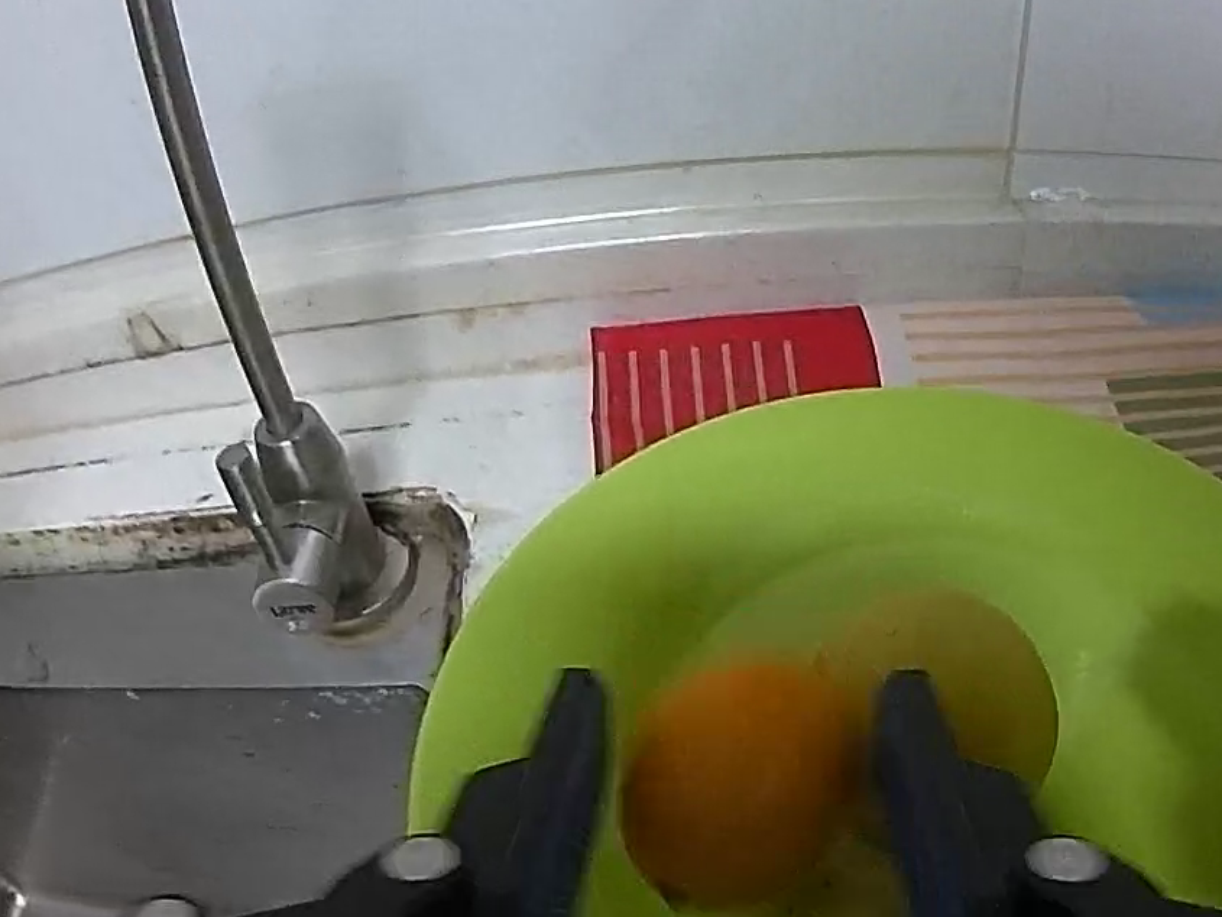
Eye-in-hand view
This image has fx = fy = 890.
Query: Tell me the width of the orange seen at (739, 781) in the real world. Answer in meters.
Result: 0.027 meters.
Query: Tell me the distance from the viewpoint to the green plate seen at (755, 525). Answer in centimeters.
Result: 21.8 centimeters.
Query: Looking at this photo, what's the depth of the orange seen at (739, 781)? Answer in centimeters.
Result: 9.6 centimeters.
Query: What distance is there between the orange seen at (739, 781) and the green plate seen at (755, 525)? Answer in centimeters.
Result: 12.4 centimeters.
